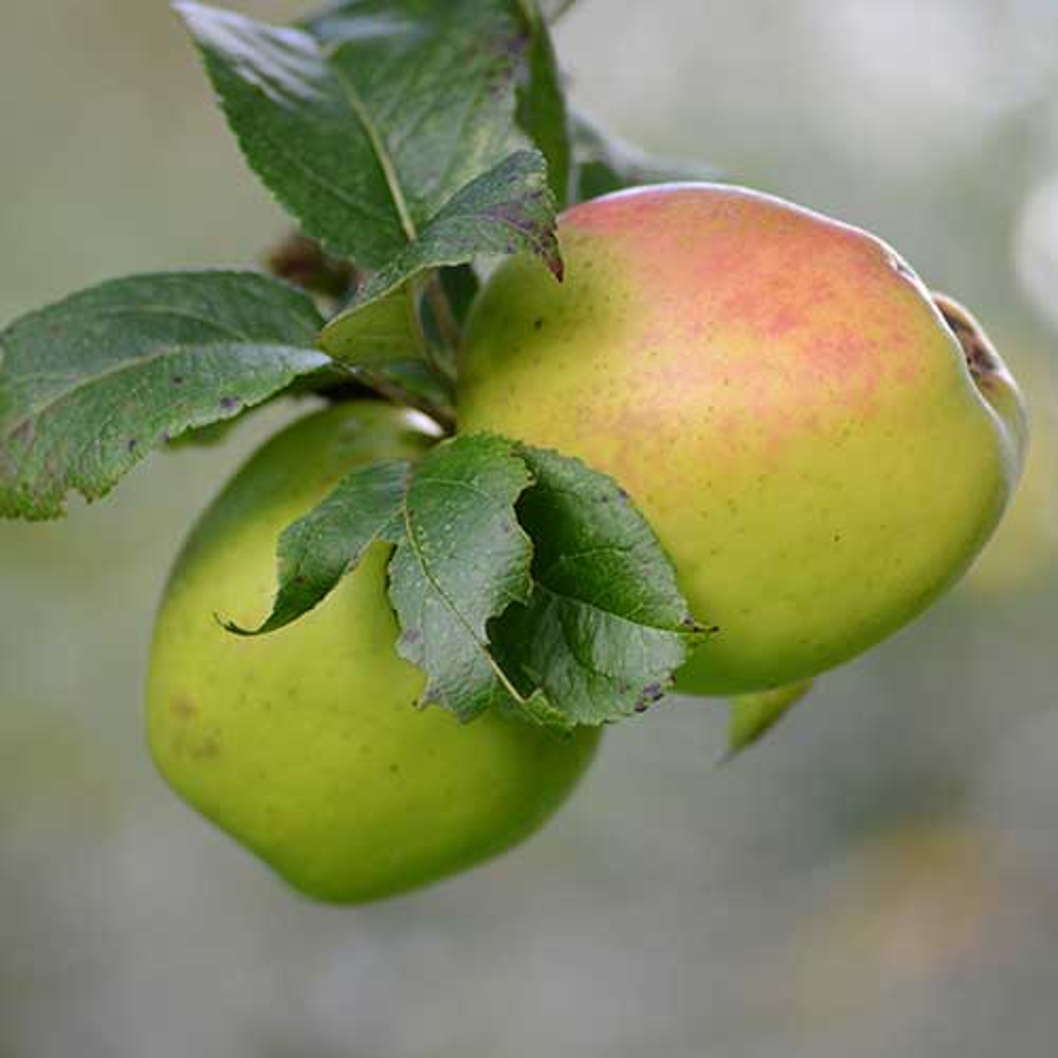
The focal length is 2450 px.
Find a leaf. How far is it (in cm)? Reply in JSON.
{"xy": [462, 570], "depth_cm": 31.8}
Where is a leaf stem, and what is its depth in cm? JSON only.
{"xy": [403, 396], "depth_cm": 37.4}
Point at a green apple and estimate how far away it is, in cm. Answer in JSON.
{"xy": [758, 413], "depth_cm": 33.4}
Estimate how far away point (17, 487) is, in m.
0.351
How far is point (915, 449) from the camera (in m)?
0.339
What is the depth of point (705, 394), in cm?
33.6
